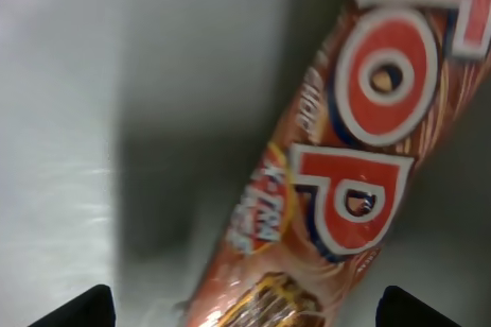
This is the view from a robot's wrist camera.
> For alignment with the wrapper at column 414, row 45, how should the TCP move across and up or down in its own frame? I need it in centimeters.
right 4 / up 7
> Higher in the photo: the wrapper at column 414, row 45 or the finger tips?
the wrapper at column 414, row 45
